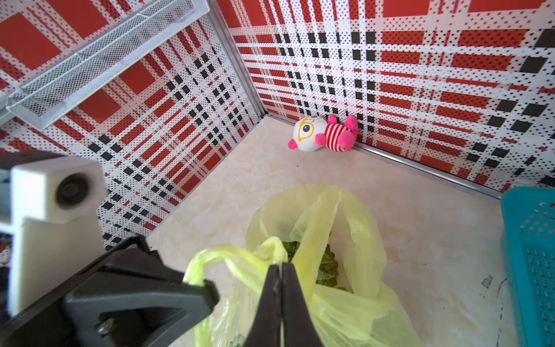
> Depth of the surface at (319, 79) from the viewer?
~0.545m
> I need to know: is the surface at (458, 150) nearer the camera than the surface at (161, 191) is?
yes
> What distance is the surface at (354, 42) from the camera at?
~0.406m
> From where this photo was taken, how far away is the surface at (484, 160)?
~0.413m
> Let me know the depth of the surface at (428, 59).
~0.343m
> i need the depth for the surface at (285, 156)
~0.650m
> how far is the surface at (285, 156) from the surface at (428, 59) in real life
~0.416m
